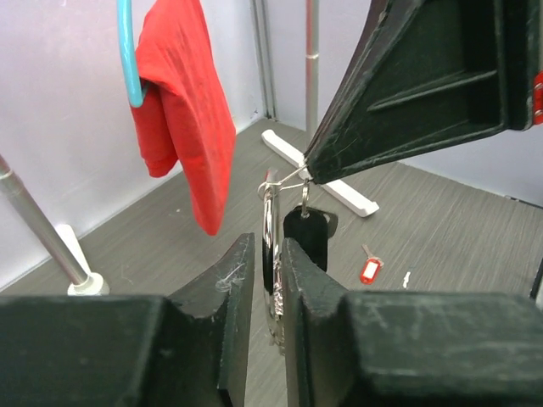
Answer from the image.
* **distance camera to the surface at column 445, row 20:** 124 millimeters.
* **depth diff the surface at column 113, row 41 - the surface at column 175, row 132:** 259 millimeters.
* **range to the surface at column 430, row 248:** 556 millimeters.
* **shallower of the surface at column 312, row 376 and the surface at column 489, row 62:** The surface at column 312, row 376.
* **real distance the surface at column 430, row 248 to the surface at column 312, row 376:** 562 millimeters.
* **point-to-point distance the surface at column 175, row 132–the surface at column 274, row 114:** 680 millimeters.
* **depth of the surface at column 274, row 114:** 984 millimeters.
